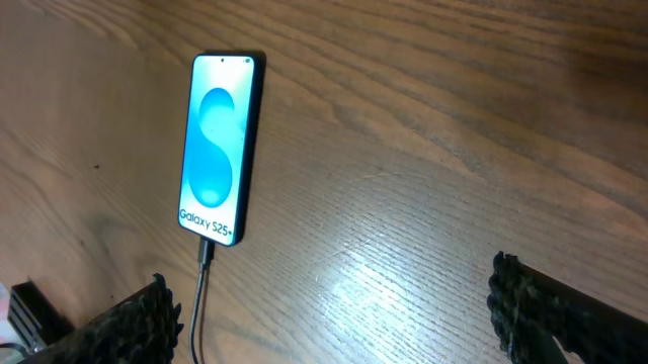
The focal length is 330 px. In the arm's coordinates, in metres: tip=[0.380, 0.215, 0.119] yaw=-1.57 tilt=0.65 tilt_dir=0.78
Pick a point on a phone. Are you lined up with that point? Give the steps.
Phone: at (228, 72)
Spot straight below the gripper: (417, 239)
Gap right in the image ≈ -0.145 m
Gap up in the image ≈ 0.124 m
Image right, in the arm's axes = (cos(yaw), sin(yaw)) = (cos(-1.57), sin(-1.57)) = (0.001, -1.000)
Image up, in the arm's axes = (-sin(yaw), cos(yaw)) = (1.000, 0.001)
Move = gap right · image right + gap up · image up = -0.145 · (0.001, -1.000) + 0.124 · (1.000, 0.001) = (0.124, 0.145) m
Target = tip + move = (0.380, 0.215) + (0.124, 0.145) = (0.504, 0.360) m
Length of the move = √(0.124² + 0.145²) = 0.191 m
Lined up (within 0.02 m)? 0.191 ≥ 0.02, so no
